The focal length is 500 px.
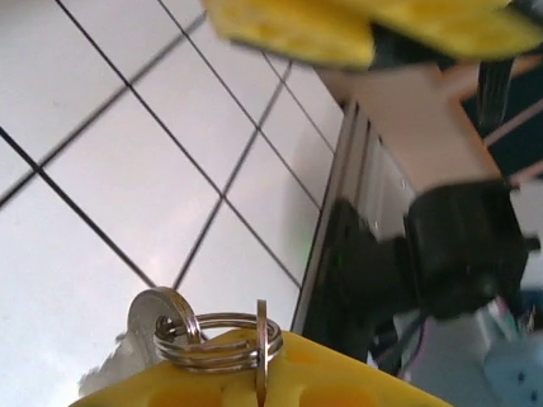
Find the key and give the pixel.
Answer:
[157, 318]

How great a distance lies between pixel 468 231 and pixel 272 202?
148 millimetres

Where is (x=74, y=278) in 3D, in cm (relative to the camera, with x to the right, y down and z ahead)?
(-9.5, 3.6, 23.9)

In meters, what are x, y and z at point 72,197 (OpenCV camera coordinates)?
(-0.102, -0.003, 0.254)

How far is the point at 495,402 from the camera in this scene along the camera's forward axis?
0.66m

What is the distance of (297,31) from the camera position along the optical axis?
0.11 meters

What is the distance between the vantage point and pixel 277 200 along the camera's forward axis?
41.6 cm

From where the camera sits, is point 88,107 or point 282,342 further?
point 88,107

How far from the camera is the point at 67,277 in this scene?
9.29 inches

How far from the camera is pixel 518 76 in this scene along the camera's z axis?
1.967 feet

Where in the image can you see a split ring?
(220, 340)

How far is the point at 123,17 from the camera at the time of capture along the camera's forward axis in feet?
1.11

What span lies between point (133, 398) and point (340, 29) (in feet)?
0.29

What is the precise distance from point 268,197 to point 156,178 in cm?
12.0

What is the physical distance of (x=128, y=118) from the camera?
308 millimetres

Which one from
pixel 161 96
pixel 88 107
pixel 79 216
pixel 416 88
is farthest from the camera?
pixel 416 88

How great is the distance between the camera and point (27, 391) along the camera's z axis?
0.20m

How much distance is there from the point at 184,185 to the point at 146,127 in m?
0.04

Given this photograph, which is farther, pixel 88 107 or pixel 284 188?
pixel 284 188
